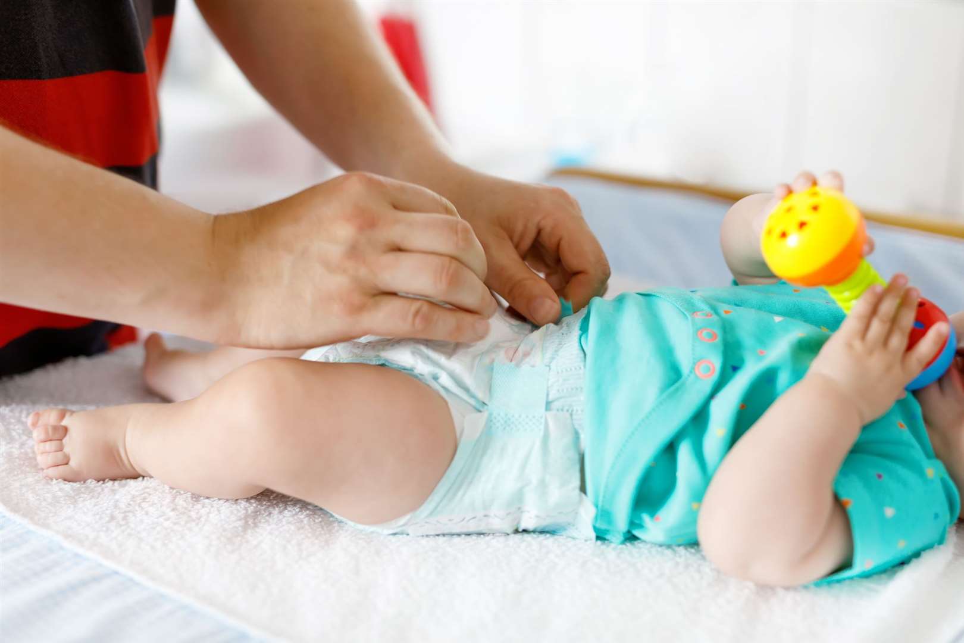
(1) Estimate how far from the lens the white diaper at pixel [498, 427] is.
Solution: 72.2 cm.
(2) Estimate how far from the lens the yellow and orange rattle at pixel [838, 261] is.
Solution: 63.7 cm.
